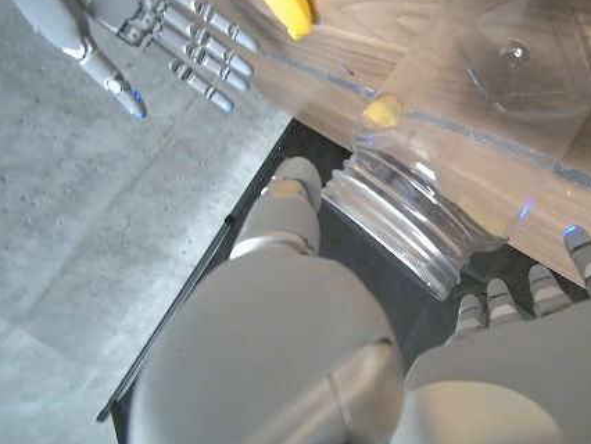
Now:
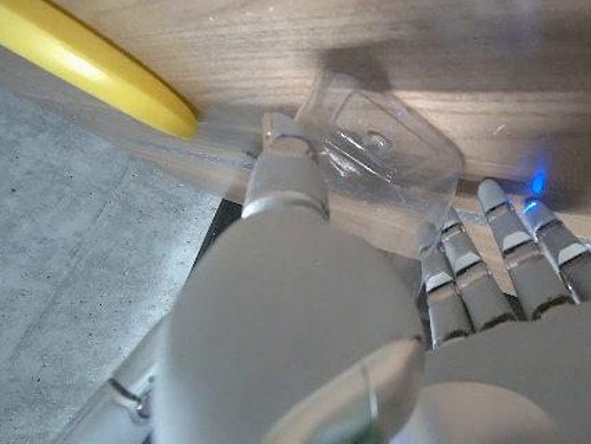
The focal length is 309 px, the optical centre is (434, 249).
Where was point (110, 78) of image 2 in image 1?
out of view
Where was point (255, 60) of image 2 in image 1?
out of view
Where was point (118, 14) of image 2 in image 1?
out of view
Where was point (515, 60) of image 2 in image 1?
out of view
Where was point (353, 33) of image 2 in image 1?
out of view
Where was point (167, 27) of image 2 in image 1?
out of view
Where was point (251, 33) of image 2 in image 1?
out of view
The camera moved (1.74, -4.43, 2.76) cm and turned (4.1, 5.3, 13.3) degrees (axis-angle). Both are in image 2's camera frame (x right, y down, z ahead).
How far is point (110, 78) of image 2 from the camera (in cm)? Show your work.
In image 1: out of view, so can't triangulate
Estimated depth ~ 19.5 cm
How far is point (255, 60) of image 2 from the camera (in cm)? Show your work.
In image 1: out of view, so can't triangulate
Estimated depth ~ 14.8 cm
